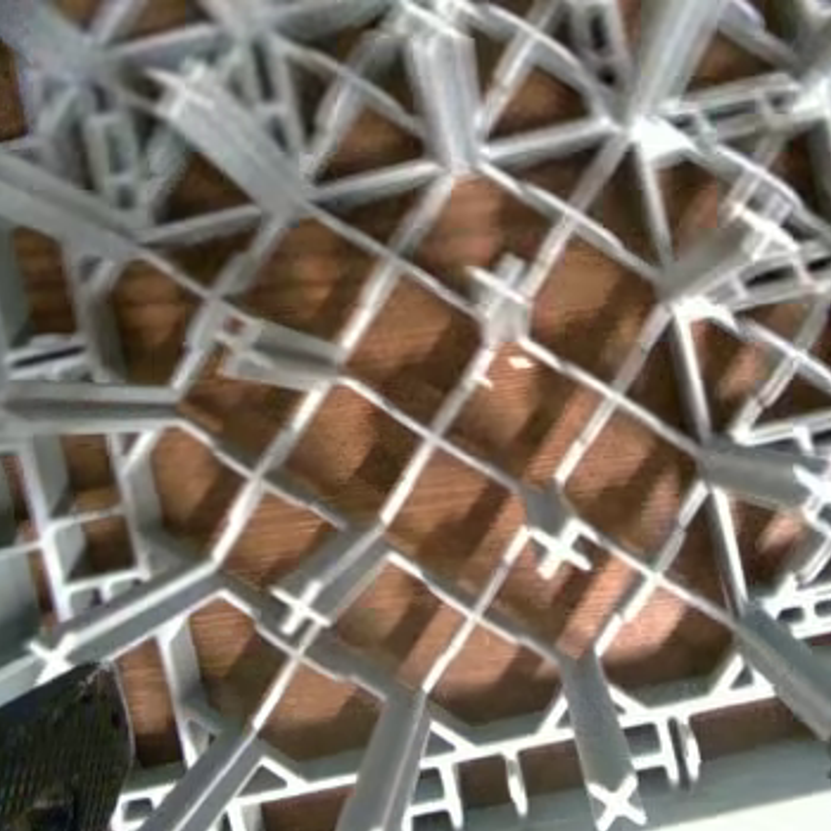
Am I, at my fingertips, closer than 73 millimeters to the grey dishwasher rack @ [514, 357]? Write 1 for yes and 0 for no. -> 0
